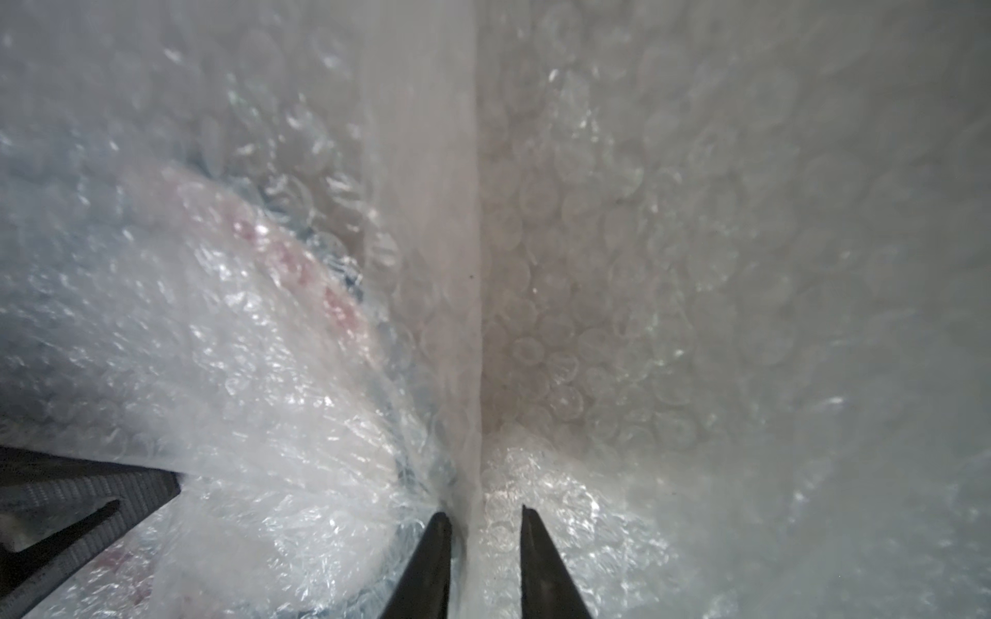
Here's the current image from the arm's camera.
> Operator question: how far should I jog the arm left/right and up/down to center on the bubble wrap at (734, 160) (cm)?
5.6 right, 8.2 up
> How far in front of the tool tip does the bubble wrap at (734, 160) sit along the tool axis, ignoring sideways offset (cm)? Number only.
2.3
